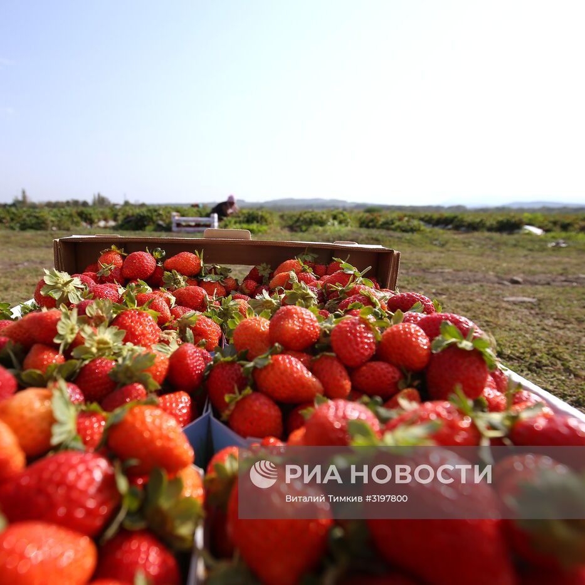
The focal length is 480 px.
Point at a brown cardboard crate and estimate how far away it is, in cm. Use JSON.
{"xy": [229, 250], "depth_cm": 47.5}
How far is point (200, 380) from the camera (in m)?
0.267
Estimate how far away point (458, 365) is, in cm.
23.5
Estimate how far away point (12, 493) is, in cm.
16.2
